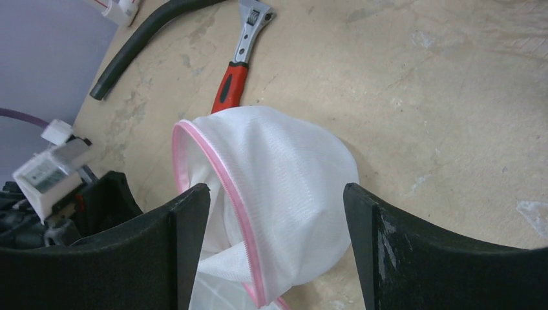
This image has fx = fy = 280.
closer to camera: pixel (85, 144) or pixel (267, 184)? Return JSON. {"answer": "pixel (267, 184)"}
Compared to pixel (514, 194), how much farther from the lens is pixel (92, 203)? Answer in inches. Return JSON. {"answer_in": 3.6}
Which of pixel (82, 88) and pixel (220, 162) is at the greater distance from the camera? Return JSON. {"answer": "pixel (82, 88)"}
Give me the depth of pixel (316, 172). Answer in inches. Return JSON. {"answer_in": 7.7}
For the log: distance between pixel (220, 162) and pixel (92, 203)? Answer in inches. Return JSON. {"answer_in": 8.1}
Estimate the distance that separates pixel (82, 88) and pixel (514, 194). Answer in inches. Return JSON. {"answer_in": 30.8}
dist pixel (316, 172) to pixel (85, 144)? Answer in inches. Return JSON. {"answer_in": 8.7}
